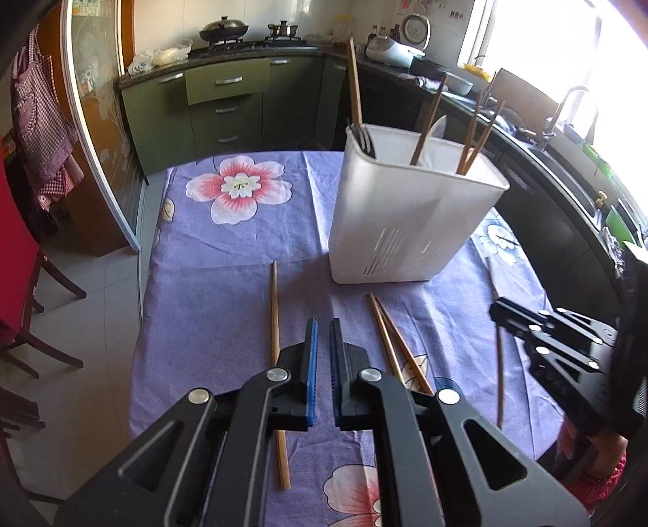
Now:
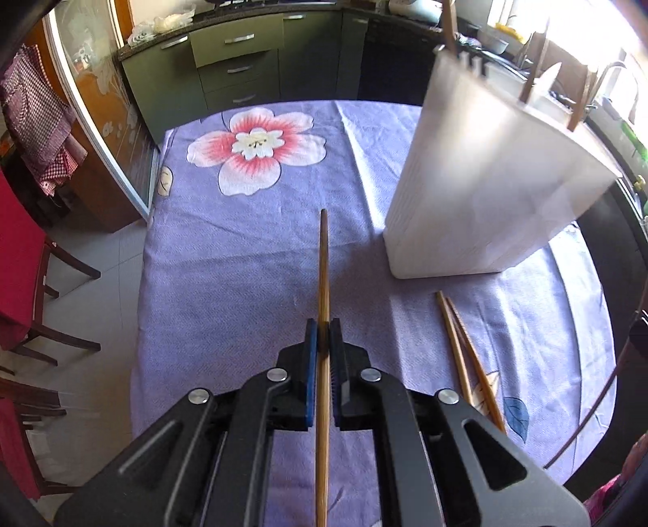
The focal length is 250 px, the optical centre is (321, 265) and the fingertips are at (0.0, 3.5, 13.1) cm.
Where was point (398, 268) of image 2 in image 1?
[338, 276]
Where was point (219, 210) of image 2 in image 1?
[211, 234]
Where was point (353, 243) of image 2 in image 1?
[306, 259]
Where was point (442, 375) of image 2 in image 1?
[373, 354]
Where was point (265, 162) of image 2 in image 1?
[245, 201]
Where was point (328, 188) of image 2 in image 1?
[291, 221]
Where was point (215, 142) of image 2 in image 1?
[208, 182]
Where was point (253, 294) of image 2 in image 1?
[234, 292]
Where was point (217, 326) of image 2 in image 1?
[207, 313]
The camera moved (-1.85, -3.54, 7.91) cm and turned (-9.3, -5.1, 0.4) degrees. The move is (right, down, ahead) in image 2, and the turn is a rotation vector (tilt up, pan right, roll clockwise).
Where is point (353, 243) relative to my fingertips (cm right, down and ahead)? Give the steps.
Same point in image 1: (306, 259)
Lens distortion: small
Without the rotation = (306, 259) rotated by (9.3, 5.1, -0.4) degrees = (328, 218)
Shift in x = 328 − 353 = -25 px
Pixels from centre = 328 − 321 = 7 px
Depth = (focal length × move right − pixels from centre × move ahead) / shift = (250 × (-1.85) − 7 × 7.91) / (-25) = (-462.5 − 55.37) / (-25) = -517.87 / (-25) = 20.7 cm
Right of the camera = (x − centre x) × depth / focal length = (353 − 321) × 20.7 / 250 = 2.6 cm
Down from the camera = (y − centre y) × depth / focal length = (243 − 265) × 20.7 / 250 = -1.8 cm
Offset = (right, down, depth) − fingertips = (2.6, -1.8, 20.7) − (0.0, 3.5, 13.1) = (2.6, -5.3, 7.6) cm
Between the fingers? no
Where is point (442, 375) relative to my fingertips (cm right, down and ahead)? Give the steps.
Same point in image 1: (373, 354)
Lens distortion: too large to triangulate
Estimated depth ≈ 16.1 cm
Right of the camera ≈ 9.2 cm
Down from the camera ≈ 8.4 cm
Offset = (right, down, depth) − fingertips = (9.2, 8.4, 16.1) − (0.0, 3.5, 13.1) = (9.2, 4.9, 3.0) cm
Between the fingers? no
